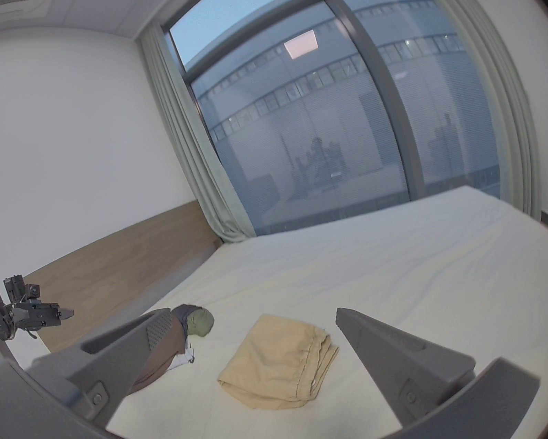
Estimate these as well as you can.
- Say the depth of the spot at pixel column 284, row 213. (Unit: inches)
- Its depth is about 58.2 in.
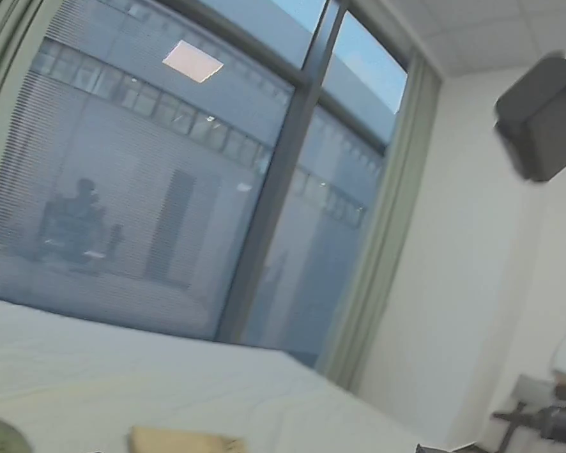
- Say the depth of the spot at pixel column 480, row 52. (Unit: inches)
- Its depth is about 88.7 in.
